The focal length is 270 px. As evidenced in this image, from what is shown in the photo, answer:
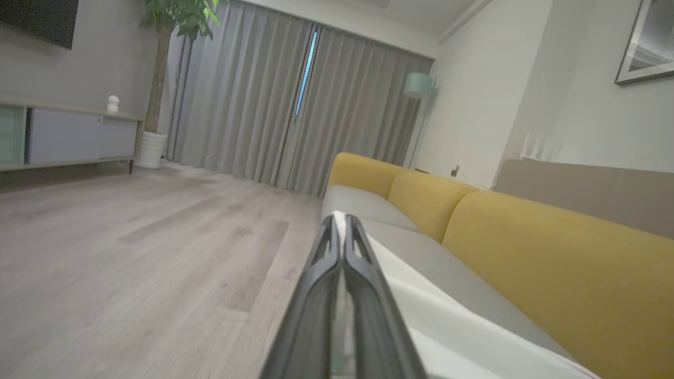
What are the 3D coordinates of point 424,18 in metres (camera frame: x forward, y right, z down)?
(3.053, 0.990, -1.935)

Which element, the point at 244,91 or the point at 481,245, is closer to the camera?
the point at 481,245

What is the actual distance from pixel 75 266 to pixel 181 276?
0.375 m

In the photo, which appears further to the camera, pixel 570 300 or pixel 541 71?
pixel 541 71

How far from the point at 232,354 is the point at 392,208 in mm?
1497

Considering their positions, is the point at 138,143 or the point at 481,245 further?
the point at 138,143

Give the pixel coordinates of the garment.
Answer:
(454, 333)

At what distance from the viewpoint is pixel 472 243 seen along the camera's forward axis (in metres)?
1.206

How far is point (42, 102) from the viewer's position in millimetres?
1436

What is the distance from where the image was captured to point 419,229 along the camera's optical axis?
170.3 cm

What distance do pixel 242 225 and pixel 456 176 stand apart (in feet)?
5.451

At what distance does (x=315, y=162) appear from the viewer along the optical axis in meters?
3.510

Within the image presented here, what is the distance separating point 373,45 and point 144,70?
2534 millimetres

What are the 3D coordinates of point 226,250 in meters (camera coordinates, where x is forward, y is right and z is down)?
(1.427, -0.594, 0.328)

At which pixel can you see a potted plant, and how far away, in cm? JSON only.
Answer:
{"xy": [170, 27], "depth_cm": 252.6}

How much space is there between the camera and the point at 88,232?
122.7 cm

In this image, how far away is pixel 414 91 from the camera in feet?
9.626

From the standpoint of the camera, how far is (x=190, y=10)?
2.442 m

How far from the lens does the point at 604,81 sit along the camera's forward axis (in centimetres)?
136.4
